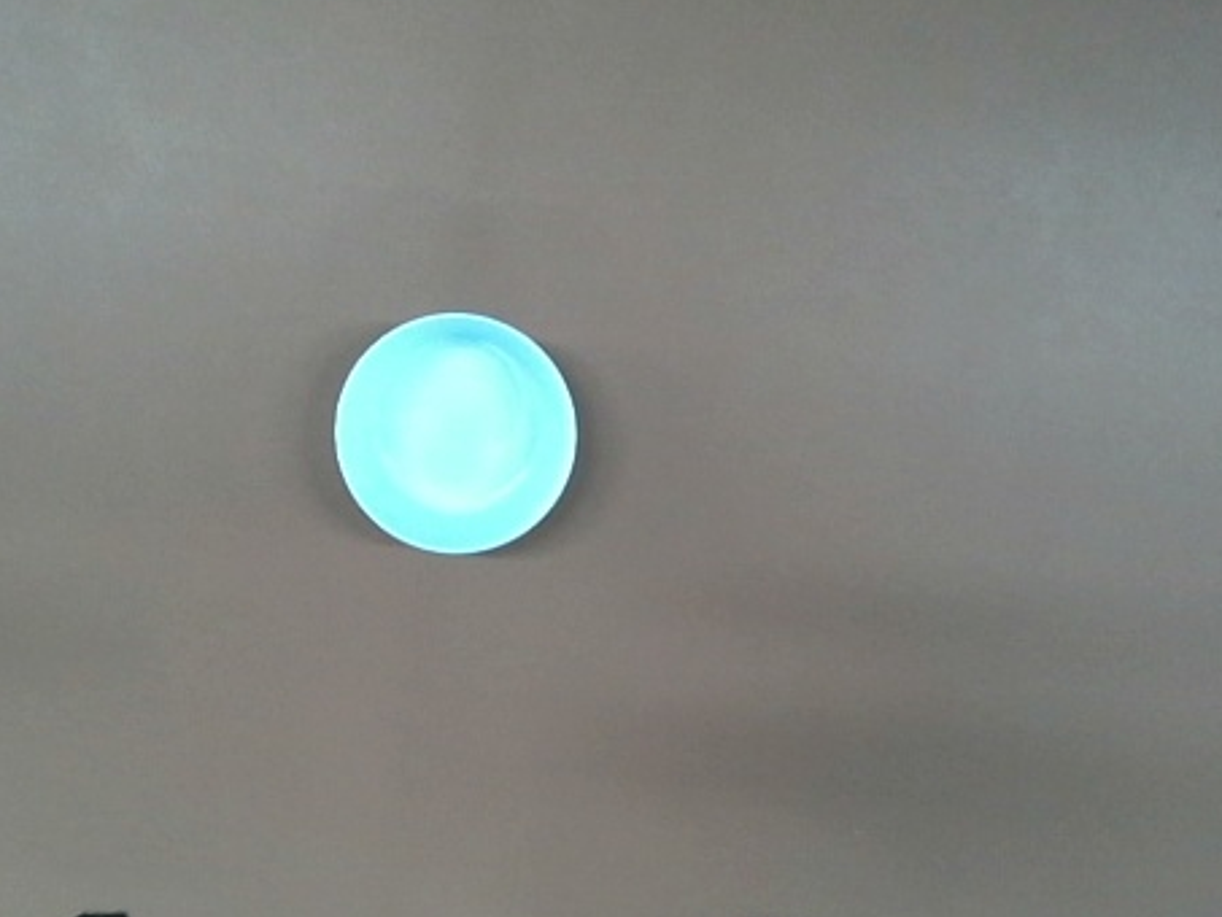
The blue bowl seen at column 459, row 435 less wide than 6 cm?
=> no
